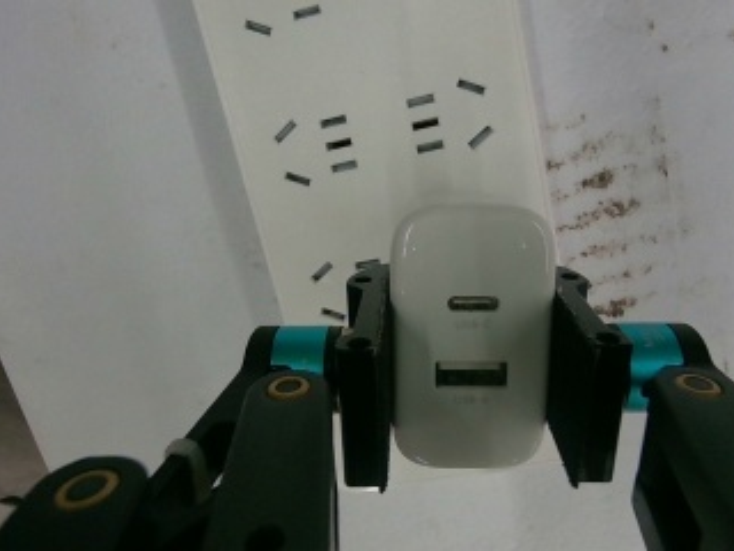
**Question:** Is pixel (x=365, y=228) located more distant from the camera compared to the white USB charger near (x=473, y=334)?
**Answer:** Yes

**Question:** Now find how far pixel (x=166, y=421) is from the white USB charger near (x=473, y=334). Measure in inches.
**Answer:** 6.3 inches

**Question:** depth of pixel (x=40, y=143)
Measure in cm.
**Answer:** 18.8 centimetres

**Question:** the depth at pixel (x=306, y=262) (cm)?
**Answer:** 15.2 centimetres

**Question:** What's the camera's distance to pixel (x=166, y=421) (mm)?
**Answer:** 207 millimetres

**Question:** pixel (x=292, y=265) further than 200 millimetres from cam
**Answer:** No

